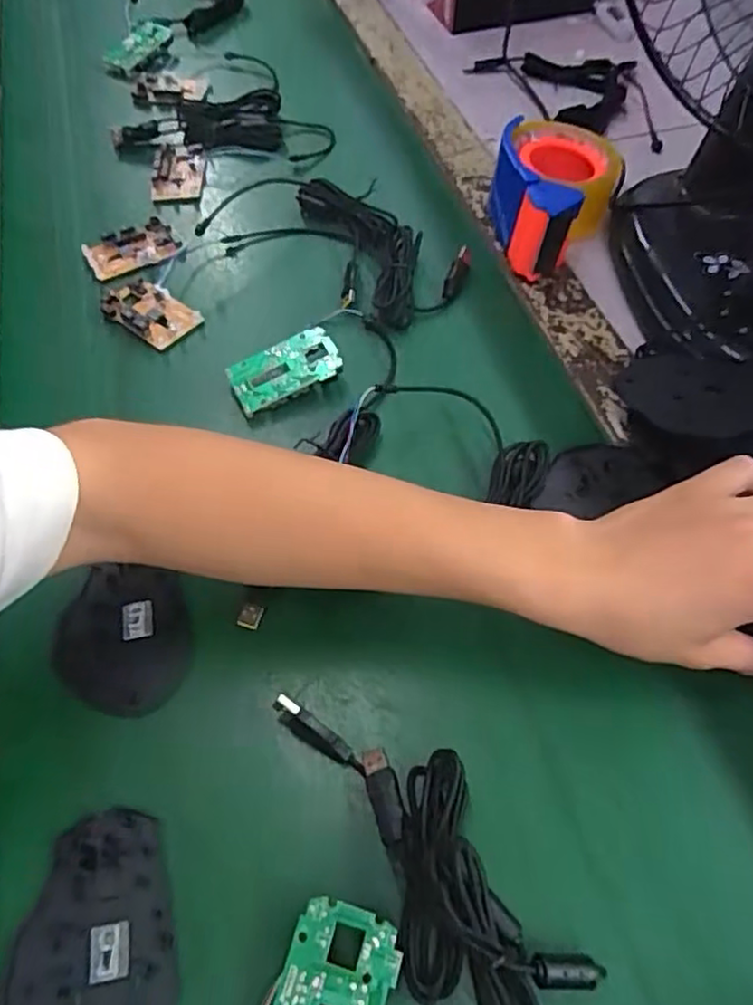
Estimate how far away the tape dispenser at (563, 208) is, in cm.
54.1
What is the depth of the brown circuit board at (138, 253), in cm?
56.8
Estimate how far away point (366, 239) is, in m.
0.533
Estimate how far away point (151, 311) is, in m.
0.517
